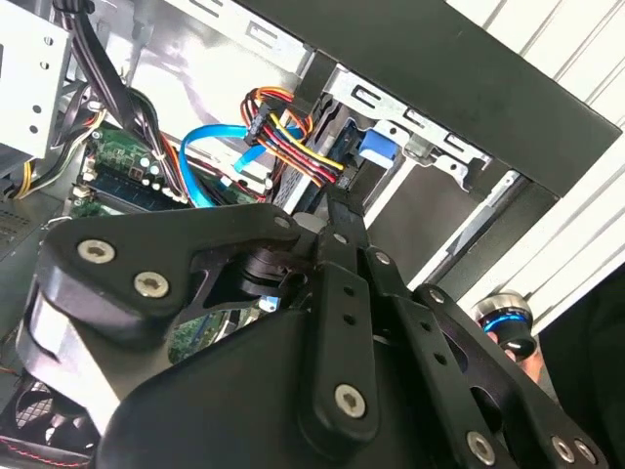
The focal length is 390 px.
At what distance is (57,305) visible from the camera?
6.6 centimetres

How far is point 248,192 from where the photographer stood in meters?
0.338

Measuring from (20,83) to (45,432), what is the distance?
12.23 inches

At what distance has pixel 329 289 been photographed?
3.42 inches

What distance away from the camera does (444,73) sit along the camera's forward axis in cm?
14.9

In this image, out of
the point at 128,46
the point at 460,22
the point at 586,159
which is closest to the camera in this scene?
the point at 460,22

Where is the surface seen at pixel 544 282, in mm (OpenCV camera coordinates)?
(268, 57, 441)

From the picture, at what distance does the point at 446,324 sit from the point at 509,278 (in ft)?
1.237

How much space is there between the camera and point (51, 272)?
0.064 m

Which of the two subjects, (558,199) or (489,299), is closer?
(558,199)

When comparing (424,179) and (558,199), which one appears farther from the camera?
(424,179)

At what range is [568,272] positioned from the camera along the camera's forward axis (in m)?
0.433

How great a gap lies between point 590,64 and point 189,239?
37.6 centimetres

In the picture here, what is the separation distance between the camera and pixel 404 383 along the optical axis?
8.2 centimetres

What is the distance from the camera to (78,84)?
0.241 meters

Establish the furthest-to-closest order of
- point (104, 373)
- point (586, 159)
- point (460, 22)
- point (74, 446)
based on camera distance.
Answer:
point (74, 446) → point (586, 159) → point (460, 22) → point (104, 373)

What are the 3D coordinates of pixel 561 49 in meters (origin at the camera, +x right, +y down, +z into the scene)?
(0.204, -0.149, 0.312)

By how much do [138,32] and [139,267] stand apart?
22.9 cm

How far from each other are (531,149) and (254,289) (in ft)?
0.445

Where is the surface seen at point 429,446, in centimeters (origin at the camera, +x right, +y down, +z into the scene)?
(2.1, 3.8, 6.9)

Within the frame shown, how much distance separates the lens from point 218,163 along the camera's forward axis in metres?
0.285

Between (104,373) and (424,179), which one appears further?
(424,179)

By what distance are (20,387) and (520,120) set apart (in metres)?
0.442
